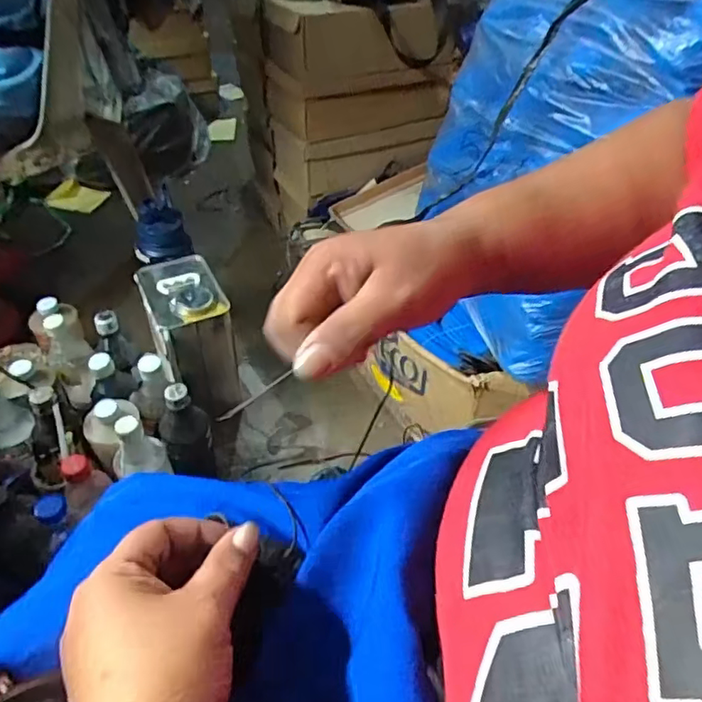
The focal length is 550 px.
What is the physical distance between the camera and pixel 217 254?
1303 mm

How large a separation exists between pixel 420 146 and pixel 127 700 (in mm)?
1089

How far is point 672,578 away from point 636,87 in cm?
56.8

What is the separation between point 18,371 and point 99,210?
0.67 meters

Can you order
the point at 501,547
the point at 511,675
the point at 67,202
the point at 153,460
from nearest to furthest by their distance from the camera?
the point at 511,675 < the point at 501,547 < the point at 153,460 < the point at 67,202

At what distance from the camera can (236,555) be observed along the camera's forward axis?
260 mm

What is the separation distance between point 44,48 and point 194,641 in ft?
2.68

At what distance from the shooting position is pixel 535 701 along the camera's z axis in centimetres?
17.0

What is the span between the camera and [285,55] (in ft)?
3.22

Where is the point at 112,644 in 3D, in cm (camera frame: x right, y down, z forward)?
(-8.8, 10.8, 20.3)

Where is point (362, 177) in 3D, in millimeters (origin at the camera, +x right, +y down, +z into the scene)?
(23, -363, 1145)

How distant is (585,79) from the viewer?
0.58 meters

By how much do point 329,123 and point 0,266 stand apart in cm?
77.4

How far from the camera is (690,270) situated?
0.17 meters

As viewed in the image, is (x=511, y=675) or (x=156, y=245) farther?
(x=156, y=245)

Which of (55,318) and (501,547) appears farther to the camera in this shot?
(55,318)

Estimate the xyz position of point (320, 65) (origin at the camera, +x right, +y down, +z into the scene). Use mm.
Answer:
(-58, -549, 1052)

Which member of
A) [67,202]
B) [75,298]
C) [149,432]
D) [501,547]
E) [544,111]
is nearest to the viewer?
[501,547]

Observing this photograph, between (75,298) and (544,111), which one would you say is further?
(75,298)

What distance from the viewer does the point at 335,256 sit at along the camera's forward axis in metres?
0.26

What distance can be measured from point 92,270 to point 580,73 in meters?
1.05

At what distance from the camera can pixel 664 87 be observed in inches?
20.70

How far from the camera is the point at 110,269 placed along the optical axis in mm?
1200
